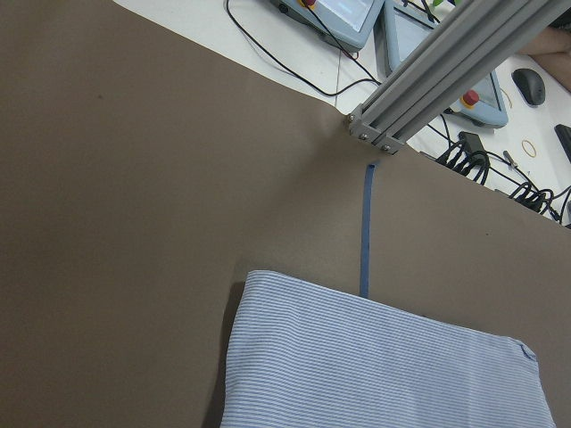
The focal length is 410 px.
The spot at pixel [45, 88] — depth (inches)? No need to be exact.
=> approx. 13 in
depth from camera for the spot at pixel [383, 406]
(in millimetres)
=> approx. 339 mm
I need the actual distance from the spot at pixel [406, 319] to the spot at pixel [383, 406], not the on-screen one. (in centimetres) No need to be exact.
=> approx. 8 cm
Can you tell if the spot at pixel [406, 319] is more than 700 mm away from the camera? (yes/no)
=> no
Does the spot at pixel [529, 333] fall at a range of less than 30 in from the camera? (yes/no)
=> yes
